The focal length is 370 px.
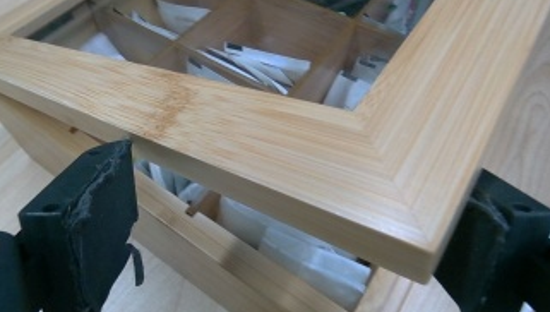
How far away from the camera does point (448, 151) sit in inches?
3.23

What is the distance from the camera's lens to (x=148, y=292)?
19.2cm

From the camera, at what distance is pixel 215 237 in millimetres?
134

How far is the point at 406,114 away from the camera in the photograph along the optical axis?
0.09 m

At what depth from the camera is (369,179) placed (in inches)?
3.16

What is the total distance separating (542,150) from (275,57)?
19.2 centimetres

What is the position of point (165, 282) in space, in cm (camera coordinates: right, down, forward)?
(-6.0, 6.9, 19.6)

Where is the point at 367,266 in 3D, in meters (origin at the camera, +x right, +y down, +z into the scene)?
(0.033, 0.040, 0.137)

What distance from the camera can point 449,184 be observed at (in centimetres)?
7.7

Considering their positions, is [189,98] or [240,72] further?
[240,72]

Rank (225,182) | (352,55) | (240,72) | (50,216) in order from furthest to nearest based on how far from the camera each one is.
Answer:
(352,55), (240,72), (225,182), (50,216)

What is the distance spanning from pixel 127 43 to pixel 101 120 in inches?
4.59

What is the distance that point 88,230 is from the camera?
7.2cm

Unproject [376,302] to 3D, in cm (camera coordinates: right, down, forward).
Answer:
(3.3, 4.9, 12.5)

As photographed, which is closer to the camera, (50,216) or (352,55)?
(50,216)

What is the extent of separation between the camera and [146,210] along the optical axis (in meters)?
0.14

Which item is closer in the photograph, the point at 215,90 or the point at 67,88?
the point at 215,90

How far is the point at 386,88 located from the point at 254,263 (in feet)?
0.24

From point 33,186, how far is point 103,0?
0.12 metres

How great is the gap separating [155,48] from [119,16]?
0.094 ft

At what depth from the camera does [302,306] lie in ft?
0.40

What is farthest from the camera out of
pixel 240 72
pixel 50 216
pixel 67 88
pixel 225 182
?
pixel 240 72

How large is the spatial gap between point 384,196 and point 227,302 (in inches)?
4.87
